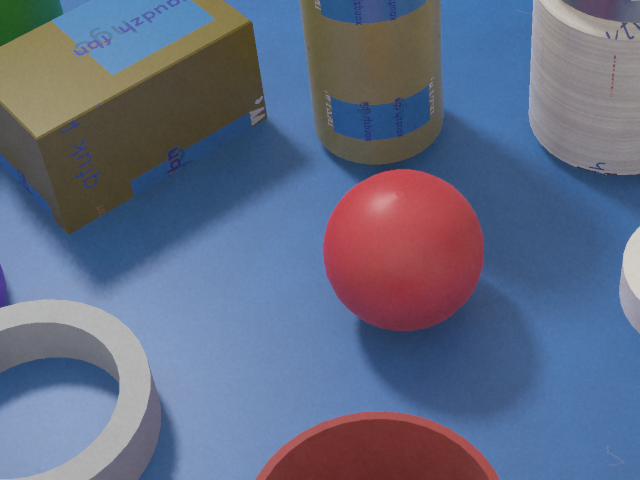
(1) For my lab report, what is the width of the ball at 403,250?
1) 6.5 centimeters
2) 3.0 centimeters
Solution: 1
